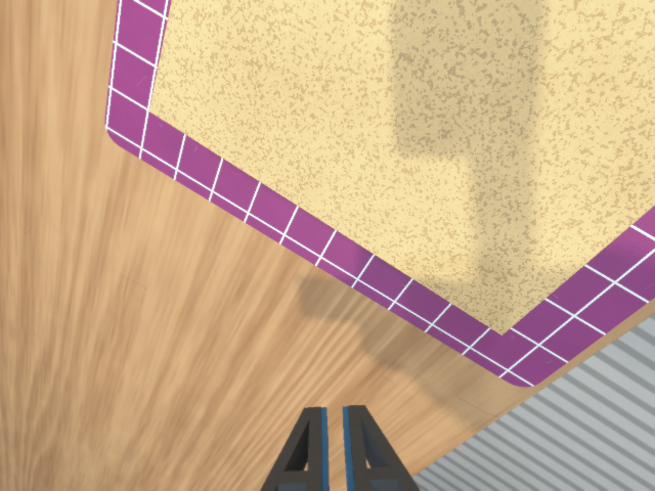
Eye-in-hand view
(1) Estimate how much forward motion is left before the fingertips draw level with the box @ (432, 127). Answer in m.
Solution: about 0.05 meters
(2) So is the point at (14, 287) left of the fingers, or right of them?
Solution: left
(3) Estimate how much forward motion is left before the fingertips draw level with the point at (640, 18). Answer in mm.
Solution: about 28 millimeters
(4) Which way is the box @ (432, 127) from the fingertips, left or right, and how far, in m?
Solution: 0.03 meters right
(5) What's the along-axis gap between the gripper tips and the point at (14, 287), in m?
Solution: about 0.24 meters
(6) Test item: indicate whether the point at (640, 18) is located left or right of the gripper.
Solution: right
